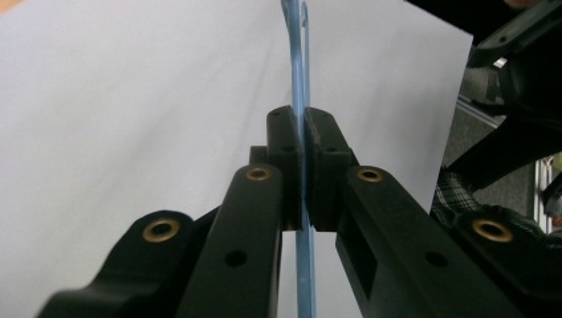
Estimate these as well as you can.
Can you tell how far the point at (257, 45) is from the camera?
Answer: 358 mm.
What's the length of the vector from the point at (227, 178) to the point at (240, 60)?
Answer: 150 mm.
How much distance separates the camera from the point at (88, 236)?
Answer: 234 mm.
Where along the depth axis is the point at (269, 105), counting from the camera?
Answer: 326 mm.
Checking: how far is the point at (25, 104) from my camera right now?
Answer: 267 mm.
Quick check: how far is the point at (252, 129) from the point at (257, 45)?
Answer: 120 mm.
